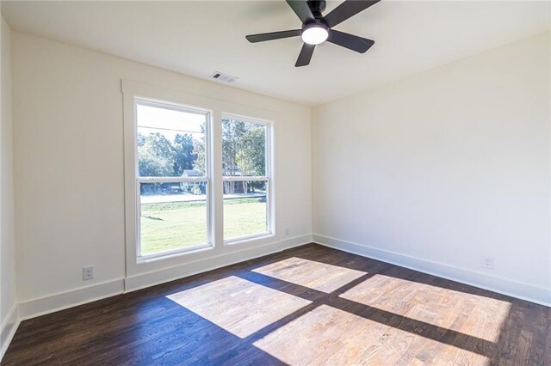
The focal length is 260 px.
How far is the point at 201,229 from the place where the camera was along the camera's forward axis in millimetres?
3529

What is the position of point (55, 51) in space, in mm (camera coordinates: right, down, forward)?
(-2079, -1241, 2434)

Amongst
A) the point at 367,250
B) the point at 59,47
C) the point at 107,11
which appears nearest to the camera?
the point at 107,11

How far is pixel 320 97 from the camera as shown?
4.25m

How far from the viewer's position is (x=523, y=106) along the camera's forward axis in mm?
2564

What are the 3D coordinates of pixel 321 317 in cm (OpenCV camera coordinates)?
(41, 120, 229)

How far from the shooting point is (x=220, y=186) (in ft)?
11.9

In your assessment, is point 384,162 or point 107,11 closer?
point 107,11

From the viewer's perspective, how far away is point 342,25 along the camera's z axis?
7.46ft

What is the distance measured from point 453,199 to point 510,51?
1621 mm

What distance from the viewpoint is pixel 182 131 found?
11.0 ft

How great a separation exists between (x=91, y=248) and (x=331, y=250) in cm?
331

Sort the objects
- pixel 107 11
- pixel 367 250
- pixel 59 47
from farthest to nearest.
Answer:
pixel 367 250, pixel 59 47, pixel 107 11

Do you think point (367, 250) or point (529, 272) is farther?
point (367, 250)

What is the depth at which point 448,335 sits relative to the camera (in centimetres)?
201

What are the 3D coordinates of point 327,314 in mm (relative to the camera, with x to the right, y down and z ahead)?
(475, 1197, 2348)

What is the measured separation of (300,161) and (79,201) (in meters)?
3.25

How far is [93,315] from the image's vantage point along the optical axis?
2346 mm

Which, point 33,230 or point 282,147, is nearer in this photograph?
point 33,230

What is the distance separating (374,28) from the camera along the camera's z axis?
231 cm

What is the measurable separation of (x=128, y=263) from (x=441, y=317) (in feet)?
10.3

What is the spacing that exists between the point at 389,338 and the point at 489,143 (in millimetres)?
2307

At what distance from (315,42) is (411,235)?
2.75 m
